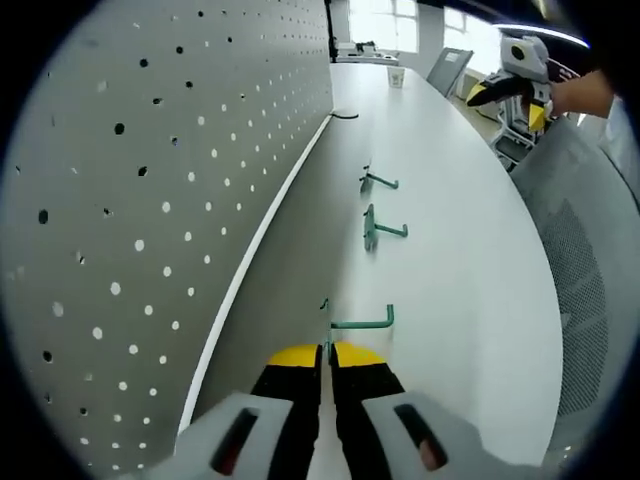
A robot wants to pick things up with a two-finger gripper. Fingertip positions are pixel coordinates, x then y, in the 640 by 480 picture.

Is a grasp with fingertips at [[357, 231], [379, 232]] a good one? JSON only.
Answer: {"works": true}

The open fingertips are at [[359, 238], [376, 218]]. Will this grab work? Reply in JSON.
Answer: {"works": false, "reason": "finger_hits_object"}

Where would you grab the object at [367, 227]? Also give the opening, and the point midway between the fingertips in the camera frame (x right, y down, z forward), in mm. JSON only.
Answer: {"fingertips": [[352, 227], [384, 229]], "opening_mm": 31, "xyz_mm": [43, -16, 197]}

